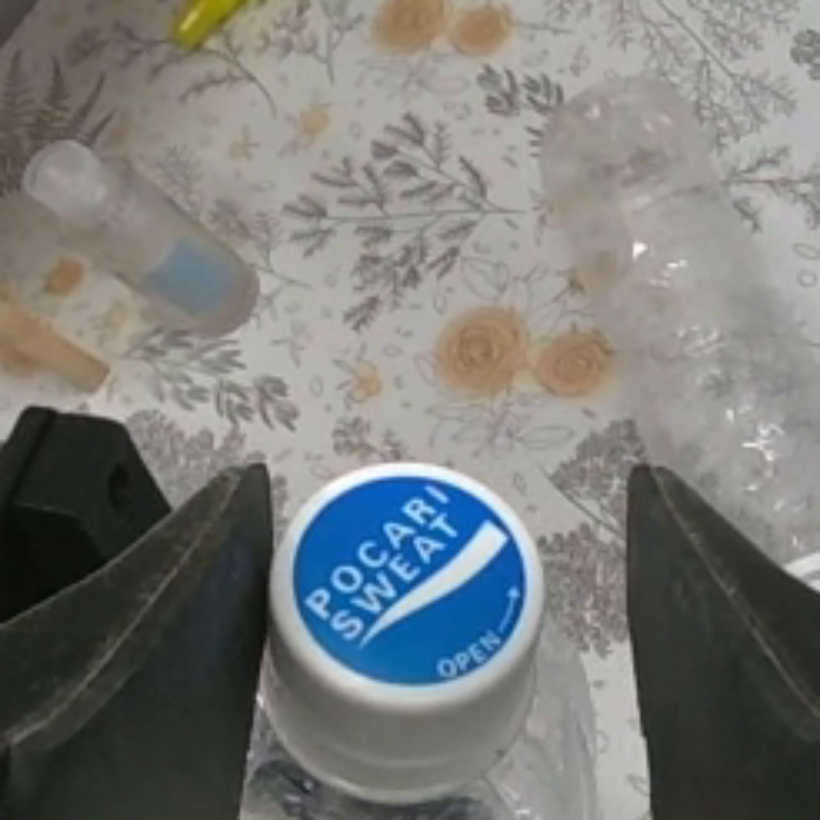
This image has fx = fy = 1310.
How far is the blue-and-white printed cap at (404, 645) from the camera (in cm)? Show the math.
True size ≈ 3.9 cm
Endpoints: (394, 804), (416, 465)
Apparent size = √((416 - 394)² + (804 - 465)²) = 340 px
Depth = focal length × true size / apparent size = 1310 × 3.9 / 340 = 15.0 cm
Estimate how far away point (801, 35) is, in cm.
52.7
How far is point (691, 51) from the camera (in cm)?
54.6
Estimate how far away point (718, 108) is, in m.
0.530
